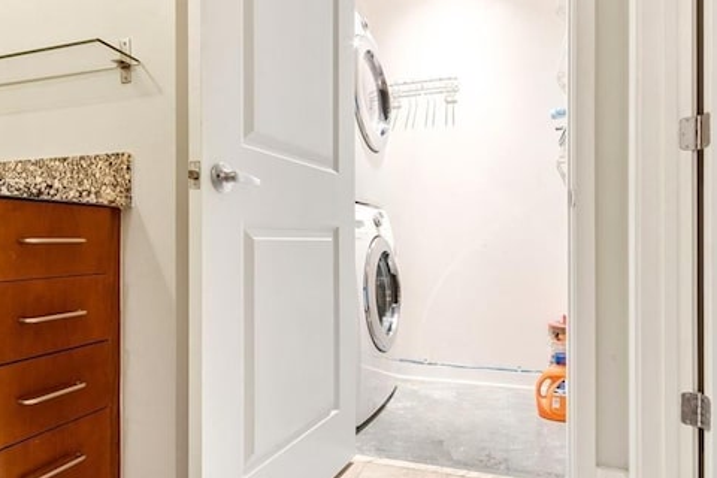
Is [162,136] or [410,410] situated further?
[410,410]

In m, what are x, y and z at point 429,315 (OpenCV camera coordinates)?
(0.42, 0.46, 2.55)

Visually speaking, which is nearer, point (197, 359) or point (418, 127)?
point (197, 359)

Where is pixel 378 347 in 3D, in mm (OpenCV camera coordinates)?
(92, 482, 1927)

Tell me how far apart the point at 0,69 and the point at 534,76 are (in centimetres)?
230

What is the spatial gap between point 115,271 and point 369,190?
4.46ft

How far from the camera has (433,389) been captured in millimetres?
2366

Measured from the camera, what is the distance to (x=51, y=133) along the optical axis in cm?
117

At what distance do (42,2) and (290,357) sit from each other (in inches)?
44.5

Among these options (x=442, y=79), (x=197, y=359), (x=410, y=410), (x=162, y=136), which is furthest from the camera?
(x=442, y=79)

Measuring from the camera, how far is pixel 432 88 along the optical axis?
2585mm

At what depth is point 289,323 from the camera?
1.16m

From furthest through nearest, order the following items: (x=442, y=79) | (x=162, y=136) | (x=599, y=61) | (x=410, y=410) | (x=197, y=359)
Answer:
(x=442, y=79)
(x=410, y=410)
(x=599, y=61)
(x=162, y=136)
(x=197, y=359)

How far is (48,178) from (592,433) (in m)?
1.67

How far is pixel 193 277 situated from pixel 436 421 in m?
1.44

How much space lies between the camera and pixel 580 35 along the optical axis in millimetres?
1296

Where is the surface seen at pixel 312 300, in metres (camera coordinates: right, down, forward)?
(-0.13, 0.18, 1.27)

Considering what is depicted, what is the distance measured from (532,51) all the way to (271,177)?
197 centimetres

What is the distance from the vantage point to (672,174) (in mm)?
1109

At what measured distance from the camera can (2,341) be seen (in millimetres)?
860

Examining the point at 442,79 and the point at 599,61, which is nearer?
the point at 599,61

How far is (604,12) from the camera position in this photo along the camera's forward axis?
1.28 meters

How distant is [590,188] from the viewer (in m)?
1.29
